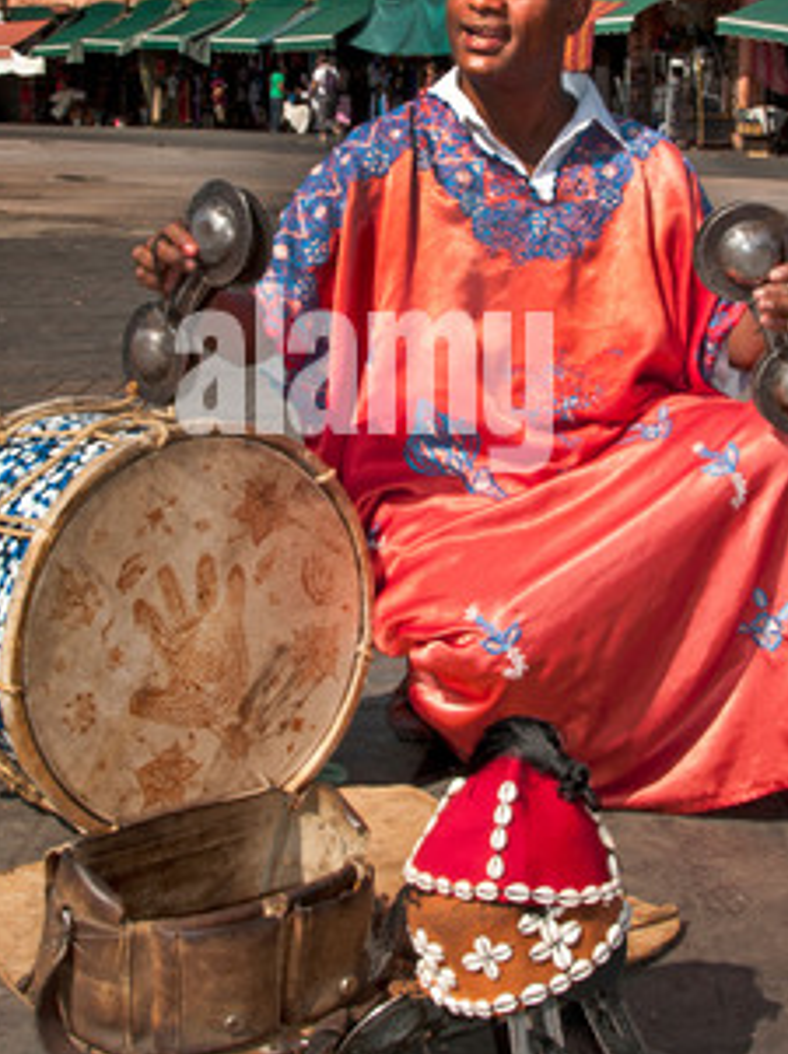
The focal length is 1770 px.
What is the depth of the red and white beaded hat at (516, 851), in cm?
219.3
